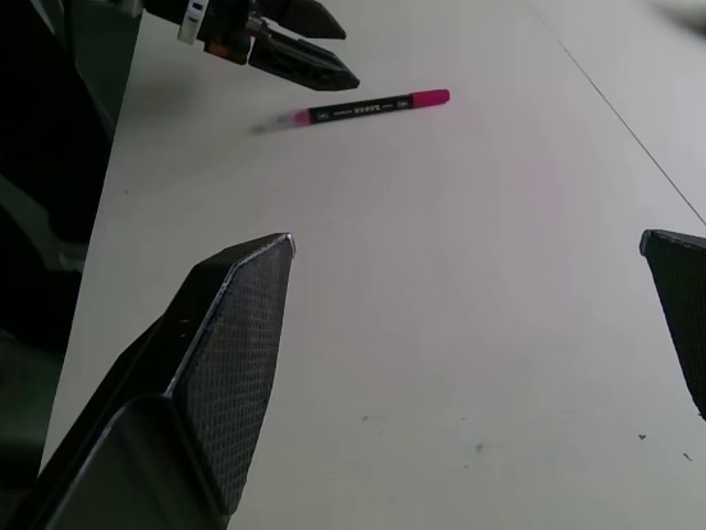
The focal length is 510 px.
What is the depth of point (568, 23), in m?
0.522
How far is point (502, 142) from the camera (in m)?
0.376
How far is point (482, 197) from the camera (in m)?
0.333
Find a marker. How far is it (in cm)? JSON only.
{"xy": [307, 117], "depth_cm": 37.9}
